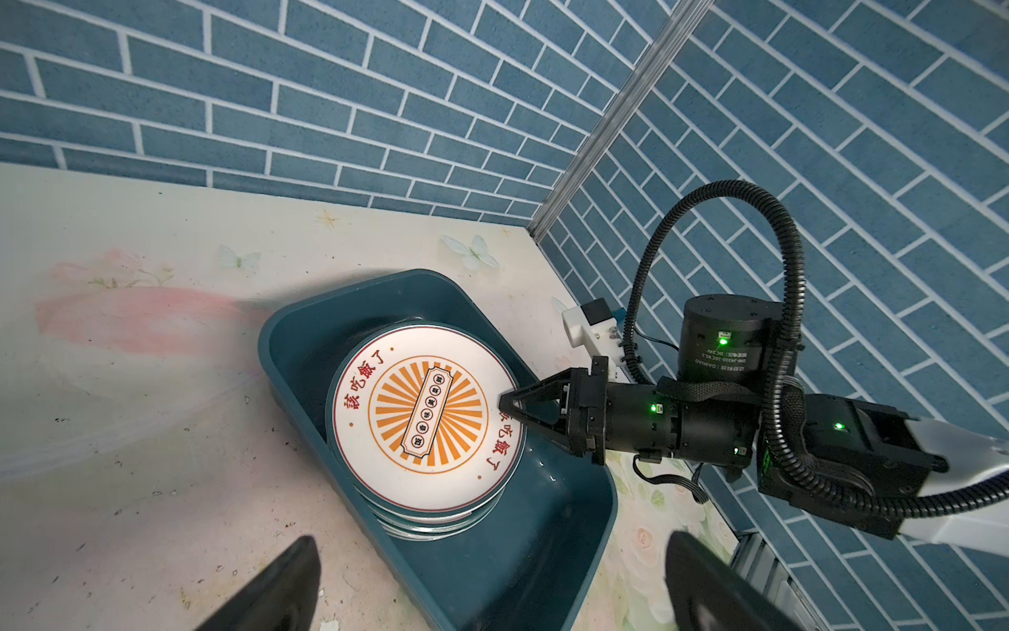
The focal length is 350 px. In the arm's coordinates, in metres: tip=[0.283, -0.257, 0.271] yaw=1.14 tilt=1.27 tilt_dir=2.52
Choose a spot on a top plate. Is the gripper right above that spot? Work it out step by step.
Top plate: pixel (426, 416)
Going straight down, the gripper lands: below the picture
Gap right in the picture ≈ 0.043 m
Gap up in the picture ≈ 0.153 m
Picture right, in the arm's axes = (cos(yaw), sin(yaw)) = (cos(1.14), sin(1.14)) = (0.418, 0.909)
Picture up, in the arm's axes = (-sin(yaw), cos(yaw)) = (-0.909, 0.418)
Move = gap right × picture right + gap up × picture up = 0.043 × (0.418, 0.909) + 0.153 × (-0.909, 0.418) = (-0.121, 0.103) m
New position = tip + move = (0.283, -0.257) + (-0.121, 0.103) = (0.162, -0.154) m
Length of the move = √((-0.121)² + 0.103²) = 0.159 m
Lined up (within 0.02 m)? 0.159 ≥ 0.02, so no
